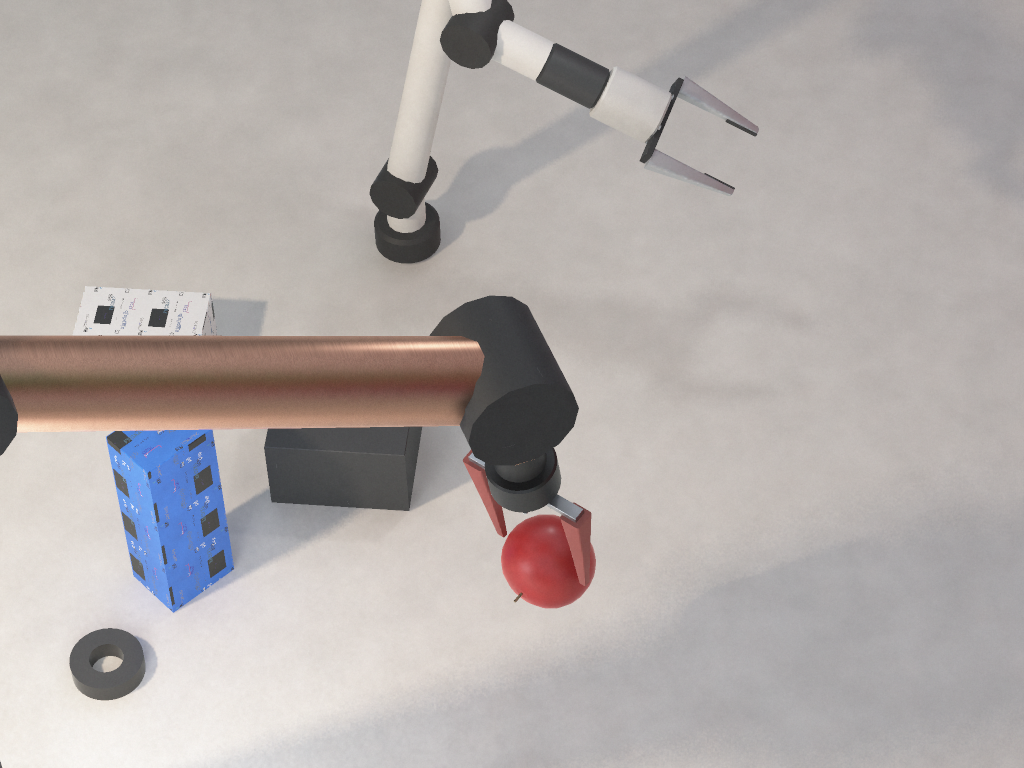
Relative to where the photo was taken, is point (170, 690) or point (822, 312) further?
point (822, 312)

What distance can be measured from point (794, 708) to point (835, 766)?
0.235ft

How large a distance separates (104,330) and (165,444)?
307 millimetres

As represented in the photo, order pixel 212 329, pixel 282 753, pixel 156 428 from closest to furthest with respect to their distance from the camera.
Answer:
pixel 156 428, pixel 282 753, pixel 212 329

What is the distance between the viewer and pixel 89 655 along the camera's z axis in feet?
8.933

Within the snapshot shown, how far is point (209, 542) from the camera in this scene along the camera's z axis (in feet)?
9.027

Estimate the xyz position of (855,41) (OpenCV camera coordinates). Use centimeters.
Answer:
(38.2, -38.1, 327.2)

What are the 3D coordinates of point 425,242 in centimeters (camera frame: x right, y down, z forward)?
(-9.0, -14.7, 304.6)

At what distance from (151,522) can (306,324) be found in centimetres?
39.9

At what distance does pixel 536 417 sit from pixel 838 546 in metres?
0.585

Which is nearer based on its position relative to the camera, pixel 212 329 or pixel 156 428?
pixel 156 428

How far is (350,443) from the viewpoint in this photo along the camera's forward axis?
2797mm

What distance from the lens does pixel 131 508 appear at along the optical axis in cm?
270.3

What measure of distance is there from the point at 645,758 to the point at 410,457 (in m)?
0.388

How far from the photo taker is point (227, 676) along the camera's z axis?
2727mm

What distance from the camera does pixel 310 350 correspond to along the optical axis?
225.2 centimetres

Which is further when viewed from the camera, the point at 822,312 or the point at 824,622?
the point at 822,312

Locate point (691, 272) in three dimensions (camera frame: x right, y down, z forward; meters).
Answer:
(0.186, -0.116, 3.048)

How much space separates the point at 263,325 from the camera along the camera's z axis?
9.888 feet

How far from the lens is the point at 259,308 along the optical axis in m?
3.029

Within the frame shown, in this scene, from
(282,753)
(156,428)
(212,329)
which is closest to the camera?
(156,428)

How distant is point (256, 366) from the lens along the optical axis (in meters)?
2.225

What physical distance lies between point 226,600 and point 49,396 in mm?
665
